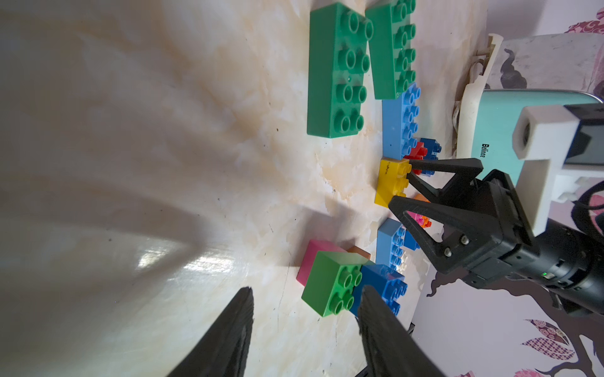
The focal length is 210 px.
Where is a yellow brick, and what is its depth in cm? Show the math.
Position in the image: (393, 182)
Endpoints: (378, 180), (407, 185)
Apparent size = √((407 - 378)² + (185 - 180)²) = 29 px
True size ≈ 3.3 cm
Depth = focal length · true size / apparent size = 210 · 3.3 / 29 = 23.9 cm
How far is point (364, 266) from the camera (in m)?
0.15
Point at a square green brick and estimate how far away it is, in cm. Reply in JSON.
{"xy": [336, 275], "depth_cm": 12.6}
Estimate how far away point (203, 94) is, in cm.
8.4
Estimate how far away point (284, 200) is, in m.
0.13
